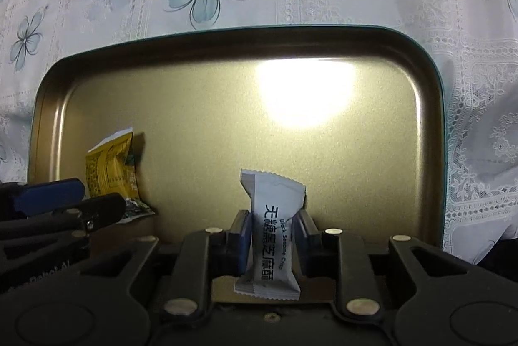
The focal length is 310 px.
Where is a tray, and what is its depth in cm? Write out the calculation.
Position in the image: (338, 110)
Endpoints: (236, 211), (238, 29)
Span in the image = sqrt((238 - 236)**2 + (211 - 29)**2) = 182 px
Physical span ~ 11.4 cm
Depth = focal length * physical span / span in the image = 310 * 11.4 / 182 = 19.4 cm
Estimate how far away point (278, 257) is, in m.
0.131
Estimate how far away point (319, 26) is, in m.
0.161
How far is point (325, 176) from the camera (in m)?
0.188
